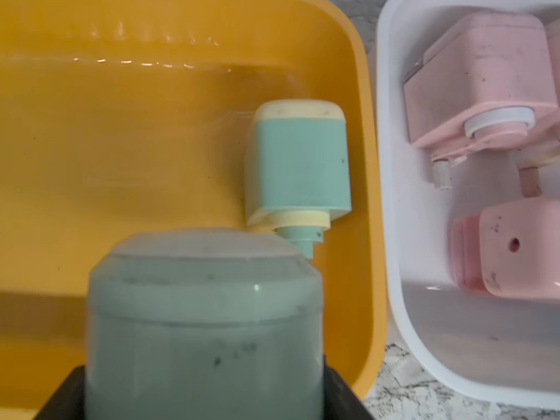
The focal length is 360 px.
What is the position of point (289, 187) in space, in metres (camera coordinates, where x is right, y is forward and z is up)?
(0.004, 0.203, 0.012)

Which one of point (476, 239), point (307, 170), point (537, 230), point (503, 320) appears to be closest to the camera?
point (307, 170)

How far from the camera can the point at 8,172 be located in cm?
23.1

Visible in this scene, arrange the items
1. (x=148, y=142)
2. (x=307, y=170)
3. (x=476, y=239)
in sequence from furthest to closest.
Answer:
1. (x=476, y=239)
2. (x=148, y=142)
3. (x=307, y=170)

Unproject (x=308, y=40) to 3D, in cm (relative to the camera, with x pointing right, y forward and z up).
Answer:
(1.9, 26.3, 11.4)

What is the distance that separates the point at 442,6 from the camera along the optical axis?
278 mm

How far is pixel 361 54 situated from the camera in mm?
238

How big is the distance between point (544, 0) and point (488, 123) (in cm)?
10.3

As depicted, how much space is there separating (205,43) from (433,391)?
0.939ft

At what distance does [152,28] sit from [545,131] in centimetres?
27.8

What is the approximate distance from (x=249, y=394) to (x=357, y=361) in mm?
159

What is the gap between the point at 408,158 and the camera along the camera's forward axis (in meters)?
0.309

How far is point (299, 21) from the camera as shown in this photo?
25.1cm

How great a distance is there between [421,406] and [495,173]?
0.561 ft

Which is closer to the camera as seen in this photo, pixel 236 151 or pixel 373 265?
pixel 373 265

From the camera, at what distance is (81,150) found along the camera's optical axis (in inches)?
9.75

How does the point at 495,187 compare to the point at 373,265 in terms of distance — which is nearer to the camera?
the point at 373,265

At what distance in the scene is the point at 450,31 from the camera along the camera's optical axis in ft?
0.868

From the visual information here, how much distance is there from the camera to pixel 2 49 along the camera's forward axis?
0.239 m

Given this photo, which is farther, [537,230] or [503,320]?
[503,320]

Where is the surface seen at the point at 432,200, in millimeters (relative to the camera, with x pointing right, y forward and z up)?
(110, 309, 8)

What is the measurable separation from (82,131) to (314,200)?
0.181m

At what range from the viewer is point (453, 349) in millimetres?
296
